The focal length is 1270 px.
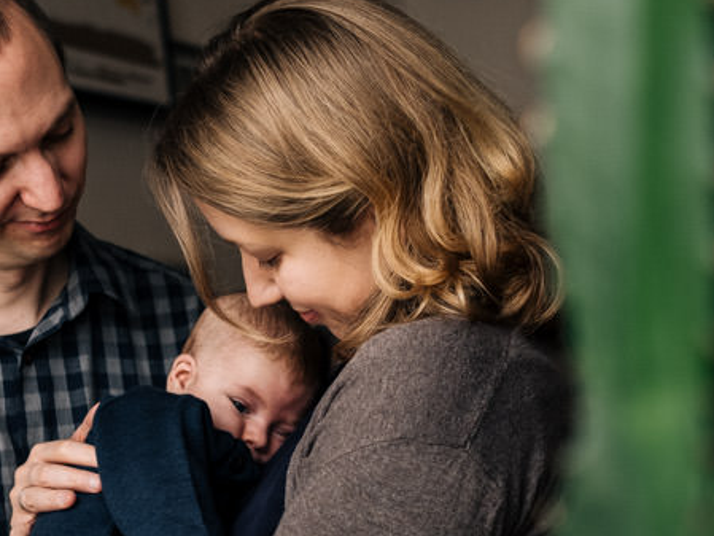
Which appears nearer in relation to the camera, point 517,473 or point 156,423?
point 517,473

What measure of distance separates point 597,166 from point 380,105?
82 cm

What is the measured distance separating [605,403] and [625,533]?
0.03m

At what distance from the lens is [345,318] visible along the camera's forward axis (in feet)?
3.96

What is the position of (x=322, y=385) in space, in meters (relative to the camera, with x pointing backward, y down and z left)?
(-1.68, 0.16, 0.05)

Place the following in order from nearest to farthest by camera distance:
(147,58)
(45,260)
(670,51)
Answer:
(670,51) → (45,260) → (147,58)

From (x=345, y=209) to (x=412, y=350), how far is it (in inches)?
8.5

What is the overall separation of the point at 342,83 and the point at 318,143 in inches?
2.2

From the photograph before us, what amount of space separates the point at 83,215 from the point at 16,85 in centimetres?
180

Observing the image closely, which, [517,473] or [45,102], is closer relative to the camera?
[517,473]

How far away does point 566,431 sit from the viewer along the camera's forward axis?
960 mm

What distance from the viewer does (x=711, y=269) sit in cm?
27

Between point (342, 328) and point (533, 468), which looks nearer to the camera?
point (533, 468)

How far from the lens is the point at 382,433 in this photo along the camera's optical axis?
89 cm

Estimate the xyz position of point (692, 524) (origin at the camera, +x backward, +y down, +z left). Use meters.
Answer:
(-0.27, 0.06, -0.07)

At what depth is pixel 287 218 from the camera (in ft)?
3.71

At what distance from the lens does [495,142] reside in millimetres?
1133

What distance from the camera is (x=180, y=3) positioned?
148 inches

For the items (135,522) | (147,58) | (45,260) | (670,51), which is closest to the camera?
(670,51)

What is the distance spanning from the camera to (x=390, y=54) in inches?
44.1

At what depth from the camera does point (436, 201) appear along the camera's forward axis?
1090 millimetres

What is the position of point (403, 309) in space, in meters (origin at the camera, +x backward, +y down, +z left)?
(-1.09, 0.04, -0.04)

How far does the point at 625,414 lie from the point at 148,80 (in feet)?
10.8
